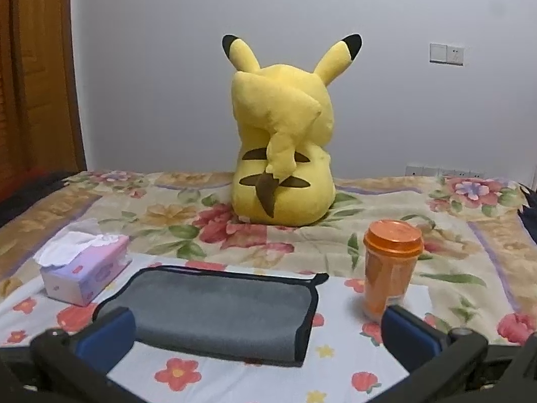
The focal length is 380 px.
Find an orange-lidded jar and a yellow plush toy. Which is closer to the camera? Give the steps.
Orange-lidded jar: at (394, 244), depth ≈ 44.8 cm
Yellow plush toy: at (282, 105), depth ≈ 72.8 cm
Depths: 44.8 < 72.8
Closer to the camera: orange-lidded jar
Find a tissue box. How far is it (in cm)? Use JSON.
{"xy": [80, 281], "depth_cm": 51.9}
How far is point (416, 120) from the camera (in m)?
1.63
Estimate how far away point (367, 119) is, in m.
1.68
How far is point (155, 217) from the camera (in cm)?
90.8
